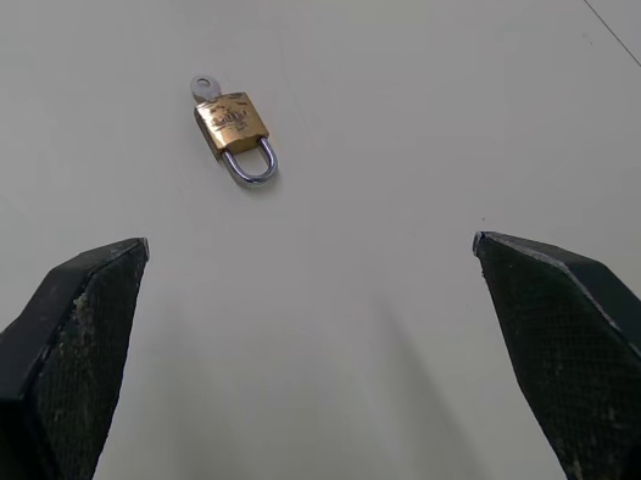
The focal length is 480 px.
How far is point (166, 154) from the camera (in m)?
0.191
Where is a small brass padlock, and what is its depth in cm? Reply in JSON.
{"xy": [230, 124], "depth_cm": 18.6}
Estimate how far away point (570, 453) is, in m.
0.071
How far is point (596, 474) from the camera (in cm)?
6.6
